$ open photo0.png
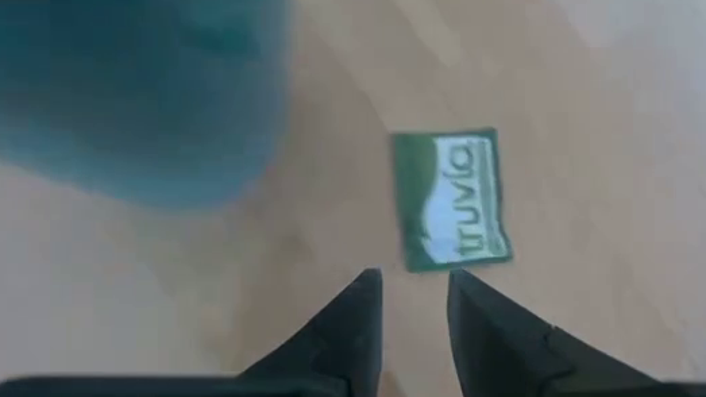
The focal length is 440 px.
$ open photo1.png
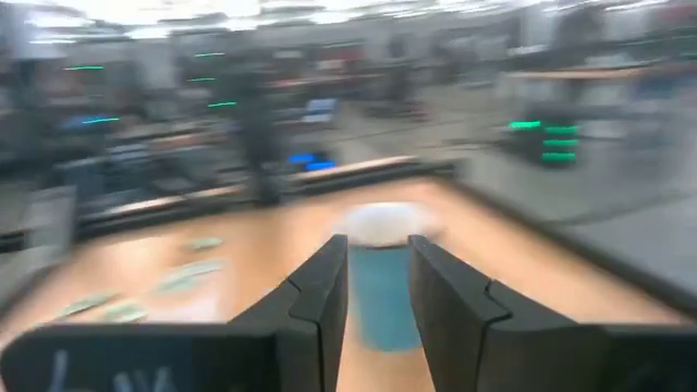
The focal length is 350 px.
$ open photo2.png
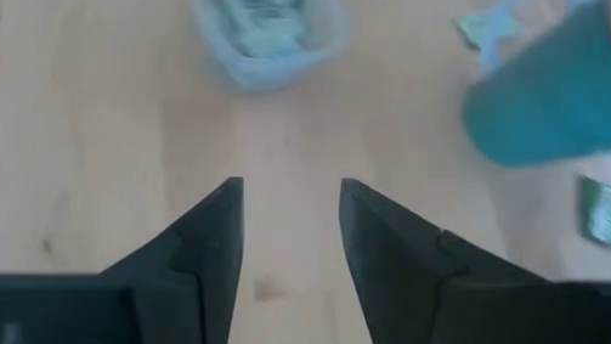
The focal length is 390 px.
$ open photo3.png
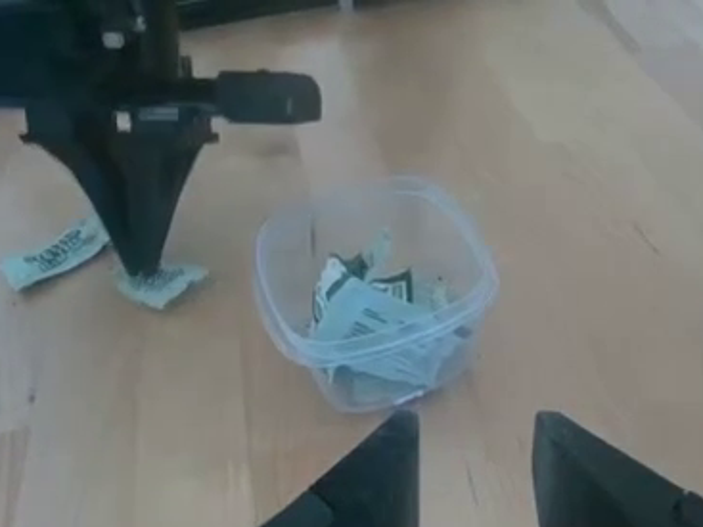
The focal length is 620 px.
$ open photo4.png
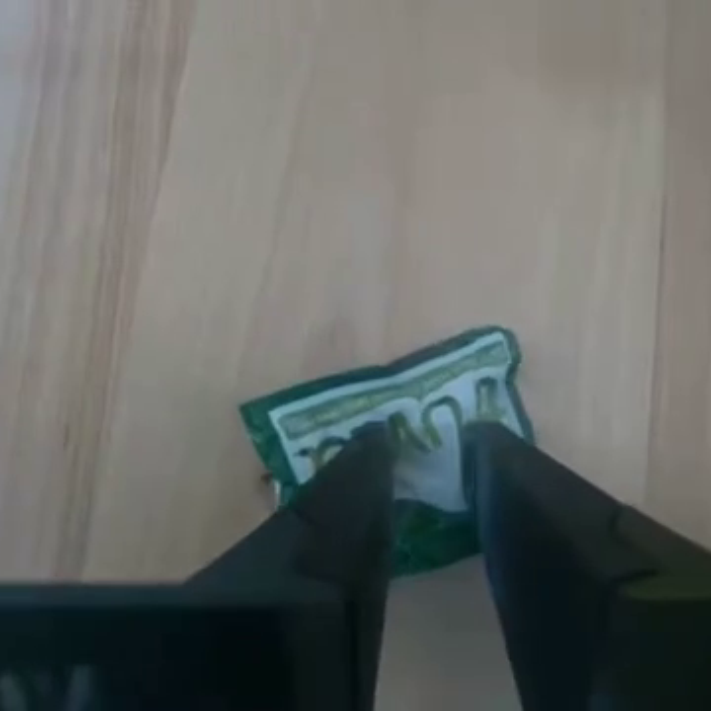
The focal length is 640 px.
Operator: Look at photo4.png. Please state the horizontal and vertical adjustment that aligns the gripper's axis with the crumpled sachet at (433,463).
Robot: The move is 2 millimetres to the left and 8 millimetres up.
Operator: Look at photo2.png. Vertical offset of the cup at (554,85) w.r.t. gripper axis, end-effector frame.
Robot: Looks like 3 millimetres up.
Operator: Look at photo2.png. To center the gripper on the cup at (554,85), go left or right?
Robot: The answer is right.
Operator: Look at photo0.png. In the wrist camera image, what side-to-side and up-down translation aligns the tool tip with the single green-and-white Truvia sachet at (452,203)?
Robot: Slide 19 millimetres to the right and 7 millimetres up.
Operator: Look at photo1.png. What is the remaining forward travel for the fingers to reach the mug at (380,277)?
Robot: About 156 millimetres.
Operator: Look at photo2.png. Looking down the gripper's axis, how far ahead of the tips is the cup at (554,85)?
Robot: 133 millimetres along the approach axis.
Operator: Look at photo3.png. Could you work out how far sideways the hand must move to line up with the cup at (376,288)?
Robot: Estimate: 29 millimetres to the left.
